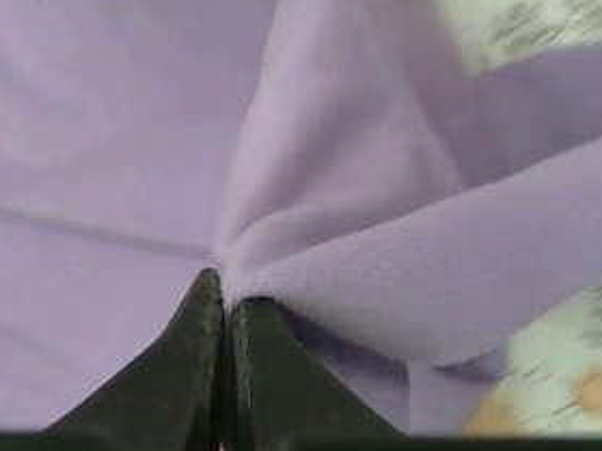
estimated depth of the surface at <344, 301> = 15 cm.
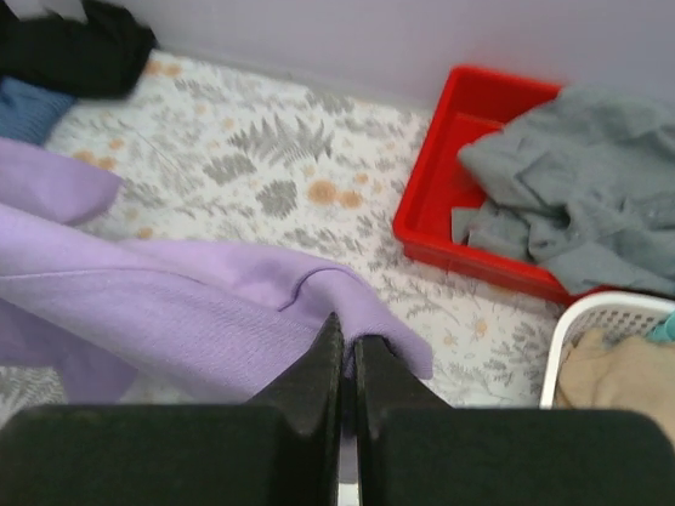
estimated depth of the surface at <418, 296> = 57 cm.
